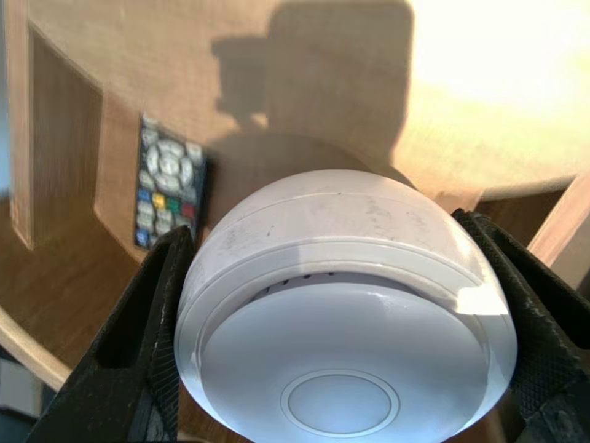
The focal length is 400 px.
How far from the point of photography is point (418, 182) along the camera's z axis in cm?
15.6

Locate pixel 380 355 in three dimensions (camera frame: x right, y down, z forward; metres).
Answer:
(0.015, 0.024, 0.070)

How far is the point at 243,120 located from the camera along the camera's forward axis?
155 mm

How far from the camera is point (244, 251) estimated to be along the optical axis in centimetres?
7.2

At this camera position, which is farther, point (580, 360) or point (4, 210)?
point (4, 210)

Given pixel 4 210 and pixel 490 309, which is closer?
pixel 490 309

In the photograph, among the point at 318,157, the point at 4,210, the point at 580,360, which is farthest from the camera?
the point at 4,210

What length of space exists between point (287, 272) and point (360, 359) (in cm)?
2.0

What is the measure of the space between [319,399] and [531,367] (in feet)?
0.129

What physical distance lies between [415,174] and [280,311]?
105 millimetres

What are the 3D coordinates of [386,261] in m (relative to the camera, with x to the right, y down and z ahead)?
(0.015, 0.007, 0.068)

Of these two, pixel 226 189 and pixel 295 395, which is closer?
pixel 295 395

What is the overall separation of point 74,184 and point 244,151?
159 millimetres

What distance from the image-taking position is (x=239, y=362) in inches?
2.86

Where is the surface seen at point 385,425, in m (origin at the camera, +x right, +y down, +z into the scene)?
(0.018, 0.041, 0.079)

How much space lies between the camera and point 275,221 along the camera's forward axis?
77 millimetres

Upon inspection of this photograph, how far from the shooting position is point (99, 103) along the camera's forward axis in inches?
9.67

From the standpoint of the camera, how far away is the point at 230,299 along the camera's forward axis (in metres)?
0.072

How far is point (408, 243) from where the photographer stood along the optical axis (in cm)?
7.0

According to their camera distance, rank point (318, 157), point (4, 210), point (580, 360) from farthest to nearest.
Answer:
point (4, 210) > point (318, 157) > point (580, 360)

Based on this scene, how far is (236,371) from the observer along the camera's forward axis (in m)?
0.074
